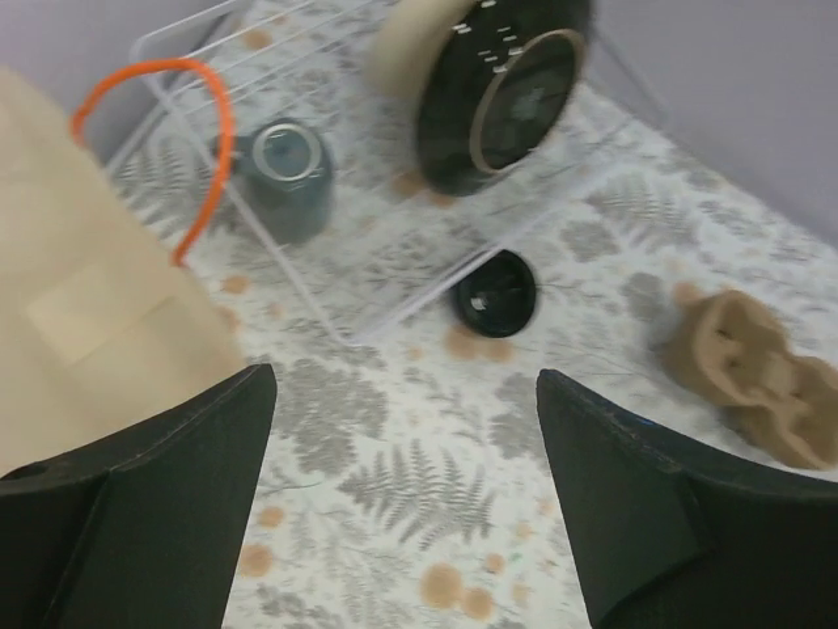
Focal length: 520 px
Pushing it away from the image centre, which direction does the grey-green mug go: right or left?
left
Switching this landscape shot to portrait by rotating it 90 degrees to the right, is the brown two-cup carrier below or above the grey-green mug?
below
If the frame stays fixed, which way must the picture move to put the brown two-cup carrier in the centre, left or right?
left
